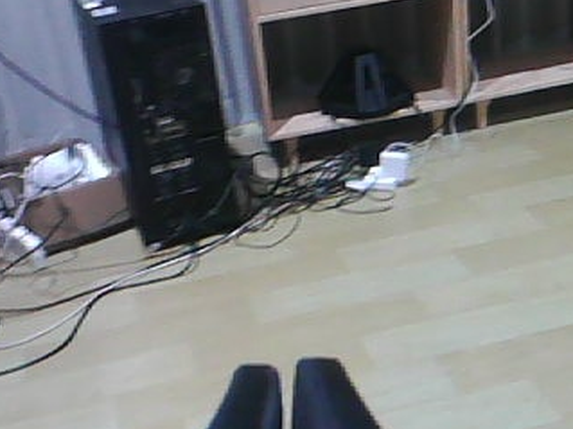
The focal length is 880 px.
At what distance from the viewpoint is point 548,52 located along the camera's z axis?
2.623 metres

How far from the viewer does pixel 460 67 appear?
2385 millimetres

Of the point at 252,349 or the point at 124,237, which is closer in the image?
the point at 252,349

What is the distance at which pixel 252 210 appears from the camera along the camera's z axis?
217.8 centimetres

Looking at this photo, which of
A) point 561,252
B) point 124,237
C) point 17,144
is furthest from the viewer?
point 17,144

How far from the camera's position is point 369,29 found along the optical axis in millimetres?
2612

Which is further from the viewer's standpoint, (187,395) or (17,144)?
(17,144)

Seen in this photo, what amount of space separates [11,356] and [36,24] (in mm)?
1178

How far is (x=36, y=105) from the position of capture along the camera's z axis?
276.7 cm

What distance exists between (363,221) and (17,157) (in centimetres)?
103.3

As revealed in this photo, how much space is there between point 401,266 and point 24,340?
0.836 metres

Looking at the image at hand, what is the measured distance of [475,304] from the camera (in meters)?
1.715

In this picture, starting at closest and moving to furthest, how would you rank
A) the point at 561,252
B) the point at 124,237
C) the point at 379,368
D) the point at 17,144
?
the point at 379,368 < the point at 561,252 < the point at 124,237 < the point at 17,144

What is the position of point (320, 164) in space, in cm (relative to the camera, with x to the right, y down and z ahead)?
(9.3, -13.5, 239.3)

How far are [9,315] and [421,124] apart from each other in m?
1.210

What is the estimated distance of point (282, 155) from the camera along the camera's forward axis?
2.461 meters

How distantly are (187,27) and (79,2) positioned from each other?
34.0 centimetres

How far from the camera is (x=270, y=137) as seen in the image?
2.349 meters

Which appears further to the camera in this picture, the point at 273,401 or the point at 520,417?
the point at 520,417

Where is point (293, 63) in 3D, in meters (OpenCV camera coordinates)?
(0.022, -0.443, 2.605)

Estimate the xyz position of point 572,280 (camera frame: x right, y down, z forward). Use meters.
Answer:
(0.558, 0.130, 1.747)

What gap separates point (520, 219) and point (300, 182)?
0.578m

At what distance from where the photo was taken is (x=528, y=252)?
1.862 m
